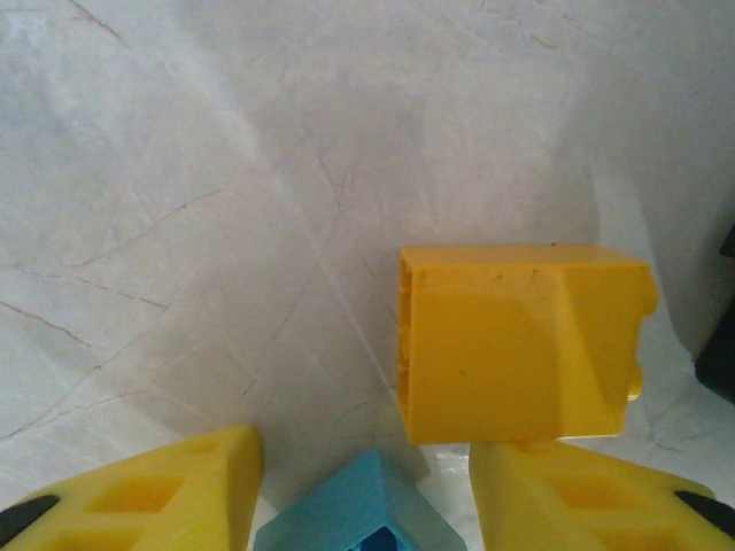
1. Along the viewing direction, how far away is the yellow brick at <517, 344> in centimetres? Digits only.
7.4
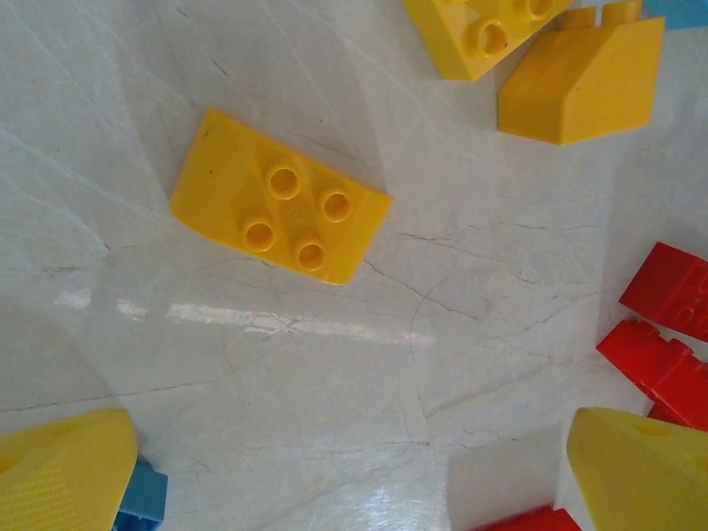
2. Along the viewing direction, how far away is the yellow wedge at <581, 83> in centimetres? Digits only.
11.6
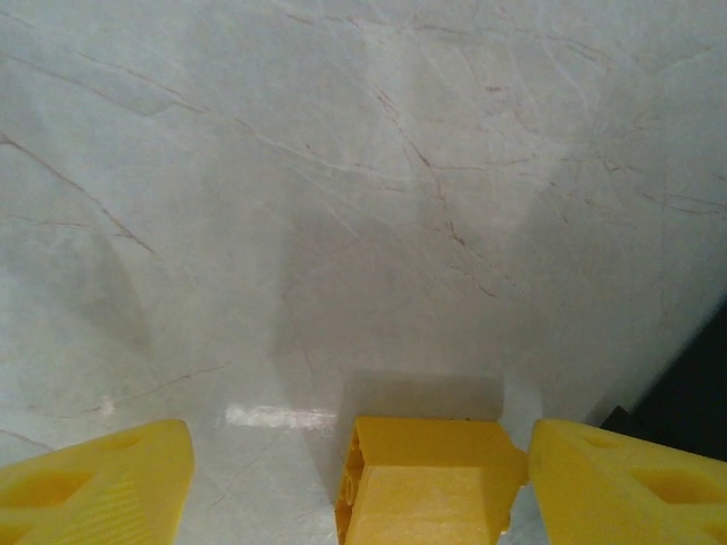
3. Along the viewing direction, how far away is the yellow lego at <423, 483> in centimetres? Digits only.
9.8
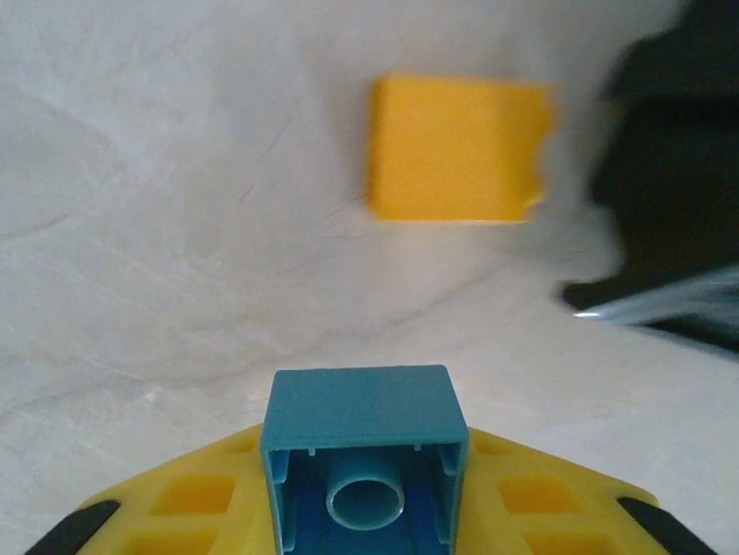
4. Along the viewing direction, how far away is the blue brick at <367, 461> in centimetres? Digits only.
7.9
